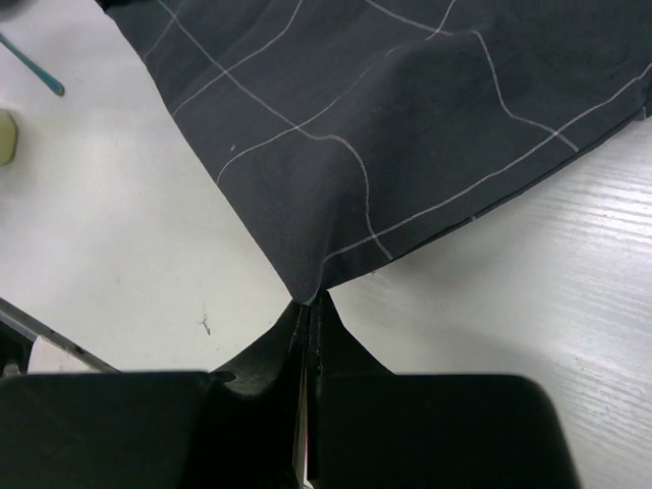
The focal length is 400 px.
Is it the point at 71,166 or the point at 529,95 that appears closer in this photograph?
the point at 529,95

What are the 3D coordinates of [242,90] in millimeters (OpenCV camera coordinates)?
(-56, -104, 264)

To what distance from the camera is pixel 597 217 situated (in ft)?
0.613

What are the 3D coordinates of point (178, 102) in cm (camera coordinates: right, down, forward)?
(-10.8, -10.6, 29.1)

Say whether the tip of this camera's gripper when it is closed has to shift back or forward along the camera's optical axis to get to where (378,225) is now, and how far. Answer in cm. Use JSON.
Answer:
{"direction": "forward", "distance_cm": 5.0}

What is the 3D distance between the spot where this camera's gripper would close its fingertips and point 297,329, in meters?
0.046

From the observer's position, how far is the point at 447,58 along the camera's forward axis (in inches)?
7.89

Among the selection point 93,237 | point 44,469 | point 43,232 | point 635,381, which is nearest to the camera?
point 44,469

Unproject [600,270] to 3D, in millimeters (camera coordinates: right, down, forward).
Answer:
(128, 11, 186)

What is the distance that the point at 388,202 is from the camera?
7.91 inches

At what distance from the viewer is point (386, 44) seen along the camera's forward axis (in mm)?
225

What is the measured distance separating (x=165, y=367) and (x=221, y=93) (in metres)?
0.215

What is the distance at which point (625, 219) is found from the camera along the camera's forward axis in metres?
0.182

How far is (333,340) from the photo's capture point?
0.315 ft

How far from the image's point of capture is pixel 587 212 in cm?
18.9

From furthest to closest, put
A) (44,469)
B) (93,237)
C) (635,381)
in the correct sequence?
1. (93,237)
2. (635,381)
3. (44,469)

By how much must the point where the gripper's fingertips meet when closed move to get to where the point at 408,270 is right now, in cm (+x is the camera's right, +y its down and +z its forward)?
(5.1, -0.6, 8.0)

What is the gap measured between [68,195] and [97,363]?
160mm

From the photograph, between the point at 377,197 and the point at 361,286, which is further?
the point at 361,286

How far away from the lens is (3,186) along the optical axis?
43.2 cm

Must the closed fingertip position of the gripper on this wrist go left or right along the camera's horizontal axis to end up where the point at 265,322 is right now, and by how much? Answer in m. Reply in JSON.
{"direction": "left", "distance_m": 0.037}

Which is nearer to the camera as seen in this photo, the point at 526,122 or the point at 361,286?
the point at 526,122

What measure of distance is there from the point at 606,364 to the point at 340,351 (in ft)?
0.533

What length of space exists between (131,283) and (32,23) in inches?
11.83

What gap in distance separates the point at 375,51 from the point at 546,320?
17.0 centimetres

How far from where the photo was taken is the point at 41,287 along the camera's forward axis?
39.9cm

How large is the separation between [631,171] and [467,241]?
7.9 centimetres
